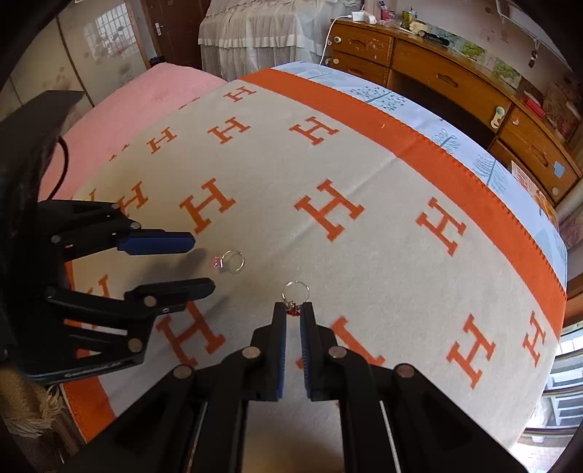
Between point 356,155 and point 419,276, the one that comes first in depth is point 419,276.
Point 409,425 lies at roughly 41 mm from the camera.
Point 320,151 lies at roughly 213 mm from the camera.
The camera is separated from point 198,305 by 151 mm.
